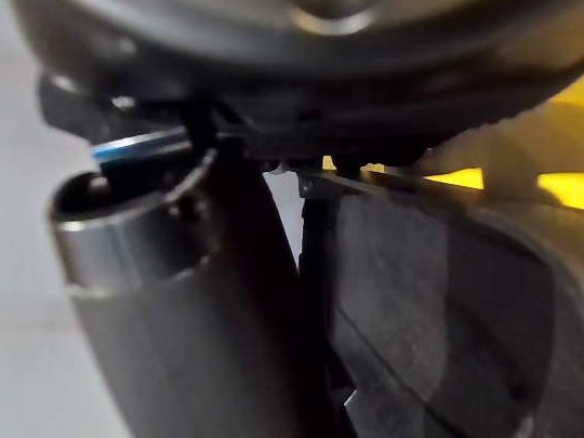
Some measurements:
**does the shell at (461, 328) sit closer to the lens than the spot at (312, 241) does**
Yep

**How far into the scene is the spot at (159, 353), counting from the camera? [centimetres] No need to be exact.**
Approximately 6 centimetres

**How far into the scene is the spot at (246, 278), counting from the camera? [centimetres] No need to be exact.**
Approximately 5 centimetres

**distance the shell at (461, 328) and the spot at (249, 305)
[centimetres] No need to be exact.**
Approximately 7 centimetres

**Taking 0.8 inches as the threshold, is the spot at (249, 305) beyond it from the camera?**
Yep

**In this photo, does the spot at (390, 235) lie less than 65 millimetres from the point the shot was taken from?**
Nope

